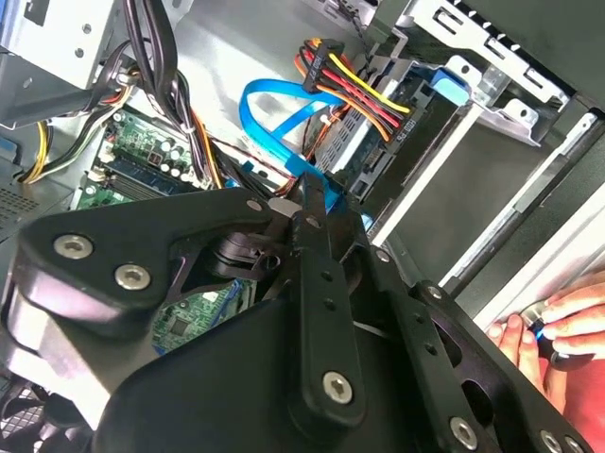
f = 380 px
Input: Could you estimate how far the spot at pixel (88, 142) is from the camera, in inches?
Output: About 12.2 in.
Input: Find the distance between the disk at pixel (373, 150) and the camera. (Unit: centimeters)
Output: It's roughly 18.5 cm from the lens.
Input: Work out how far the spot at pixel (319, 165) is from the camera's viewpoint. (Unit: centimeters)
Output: I'd estimate 23.2 cm.
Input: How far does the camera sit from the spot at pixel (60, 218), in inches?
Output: Roughly 2.9 in.
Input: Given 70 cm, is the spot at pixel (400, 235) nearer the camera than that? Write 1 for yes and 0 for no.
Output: 1
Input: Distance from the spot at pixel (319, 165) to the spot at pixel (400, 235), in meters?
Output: About 0.113 m.
